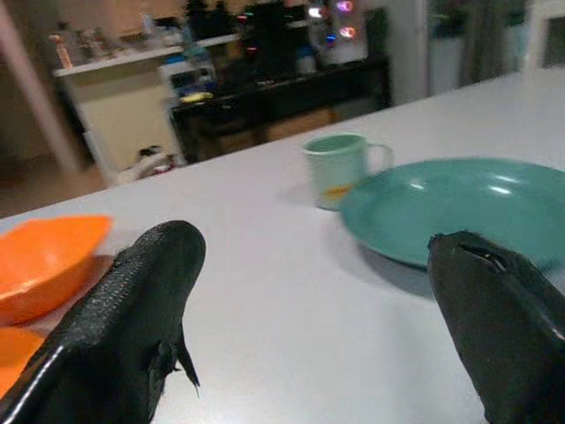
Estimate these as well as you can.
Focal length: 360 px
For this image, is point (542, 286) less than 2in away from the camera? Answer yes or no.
no
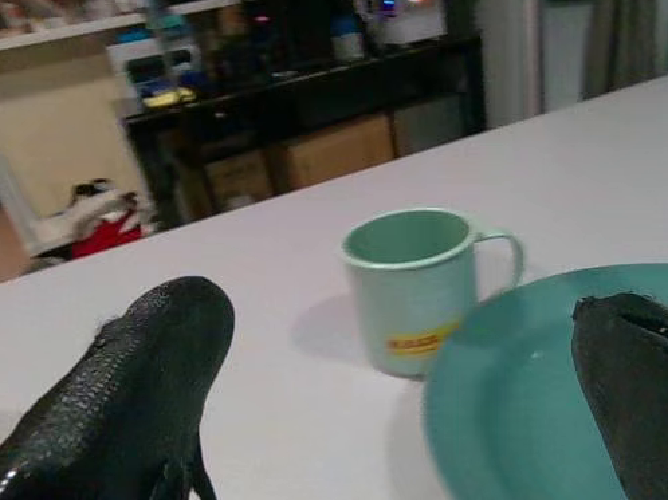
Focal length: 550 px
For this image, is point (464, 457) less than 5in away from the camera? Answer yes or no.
no
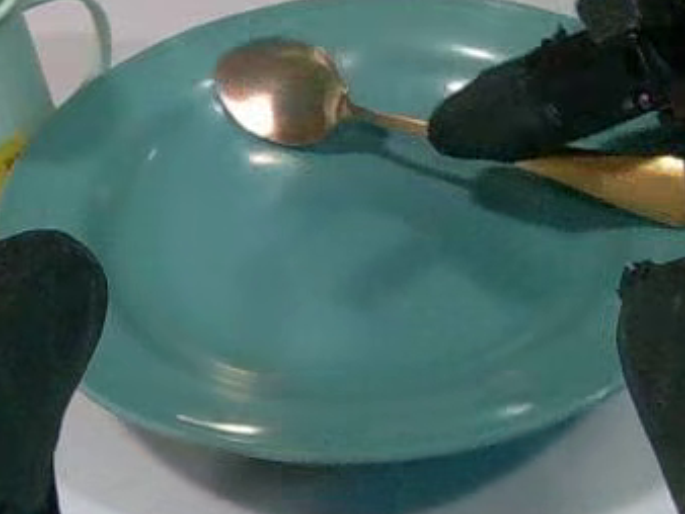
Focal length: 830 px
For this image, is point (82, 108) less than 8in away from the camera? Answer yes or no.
no
